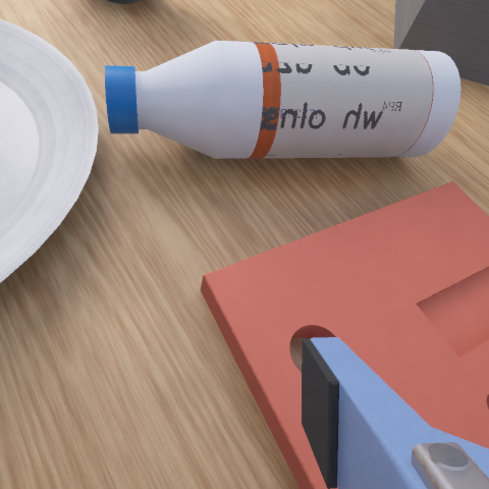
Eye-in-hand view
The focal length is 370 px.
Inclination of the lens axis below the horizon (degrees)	55°
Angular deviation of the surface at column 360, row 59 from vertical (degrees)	84°
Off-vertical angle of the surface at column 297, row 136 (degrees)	5°
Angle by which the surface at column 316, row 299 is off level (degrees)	0°
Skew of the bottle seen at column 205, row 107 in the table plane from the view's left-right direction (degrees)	10°
